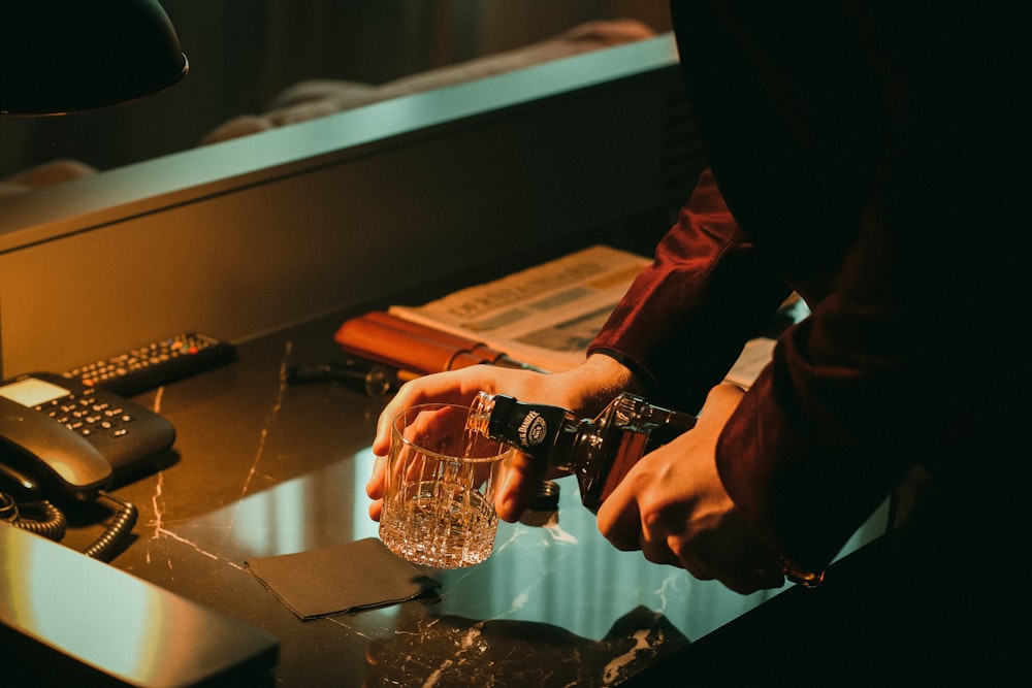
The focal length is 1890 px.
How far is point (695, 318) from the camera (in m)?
1.45
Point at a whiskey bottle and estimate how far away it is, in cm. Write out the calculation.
Location: (580, 435)
Endpoints: (466, 425), (691, 427)
Size in pixels = √((691 - 466)² + (427 - 425)²) = 225 px
Physical size ≈ 15.7 cm
Depth = focal length · physical size / size in pixels = 1890 · 15.7 / 225 = 131.9 cm
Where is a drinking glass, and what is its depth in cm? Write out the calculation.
Location: (442, 488)
Endpoints: (438, 403), (442, 566)
Size in pixels = √((442 - 438)² + (566 - 403)²) = 163 px
Physical size ≈ 11.9 cm
Depth = focal length · physical size / size in pixels = 1890 · 11.9 / 163 = 138.0 cm
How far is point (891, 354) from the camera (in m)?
1.19
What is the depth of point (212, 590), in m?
1.36
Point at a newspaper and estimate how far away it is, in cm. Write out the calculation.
Location: (539, 306)
Endpoints: (390, 313), (650, 261)
Size in pixels = √((650 - 390)² + (313 - 261)²) = 265 px
Physical size ≈ 26.2 cm
Depth = focal length · physical size / size in pixels = 1890 · 26.2 / 265 = 186.9 cm
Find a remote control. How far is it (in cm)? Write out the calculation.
Location: (155, 363)
Endpoints: (66, 378), (233, 347)
Size in pixels = √((233 - 66)² + (378 - 347)²) = 170 px
Physical size ≈ 15.2 cm
Depth = focal length · physical size / size in pixels = 1890 · 15.2 / 170 = 169.0 cm
